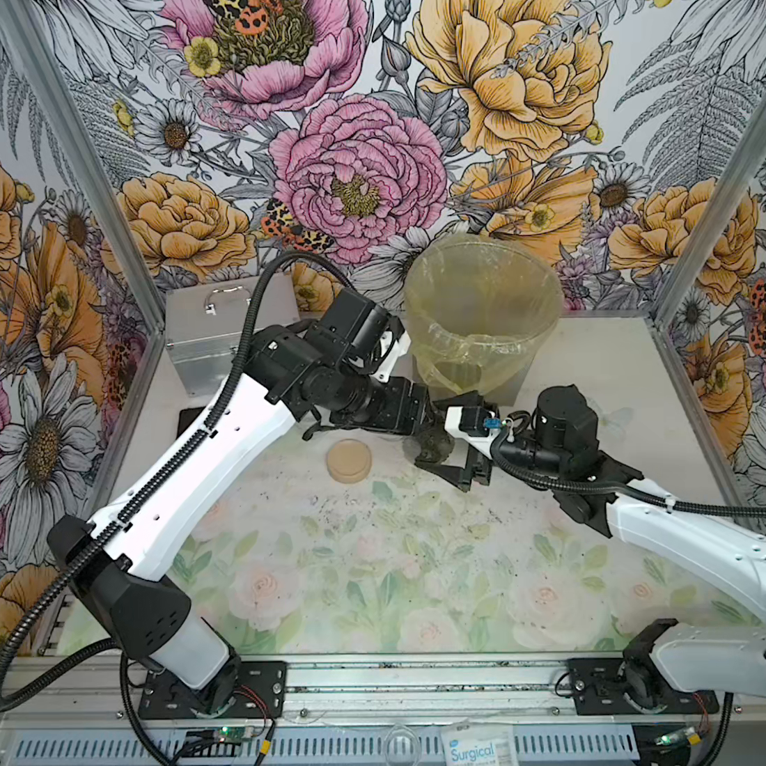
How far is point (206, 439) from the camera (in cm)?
45.1
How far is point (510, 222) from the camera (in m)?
1.085
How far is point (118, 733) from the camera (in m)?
0.721
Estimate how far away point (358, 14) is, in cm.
81.1
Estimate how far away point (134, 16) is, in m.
0.807
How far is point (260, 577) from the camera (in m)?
0.857
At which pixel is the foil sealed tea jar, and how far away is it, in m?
(433, 449), 0.755 m
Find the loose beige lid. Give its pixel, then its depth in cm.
(348, 460), 99.6 cm
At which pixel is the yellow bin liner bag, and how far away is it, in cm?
(481, 306), 102.3 cm
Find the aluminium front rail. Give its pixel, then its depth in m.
(85, 690), 0.770 m
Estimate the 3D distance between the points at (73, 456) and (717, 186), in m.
1.302
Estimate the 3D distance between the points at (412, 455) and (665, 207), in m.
0.757
